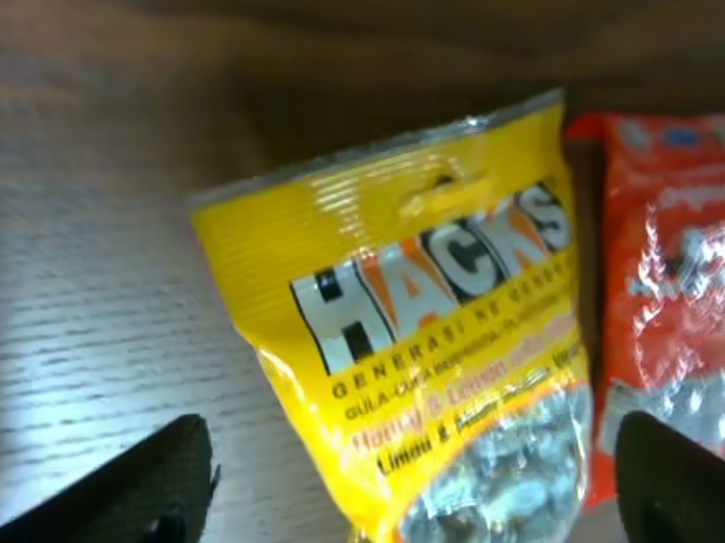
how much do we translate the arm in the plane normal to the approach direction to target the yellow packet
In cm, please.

left 0.4, up 1.9

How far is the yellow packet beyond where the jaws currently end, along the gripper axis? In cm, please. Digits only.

4.7

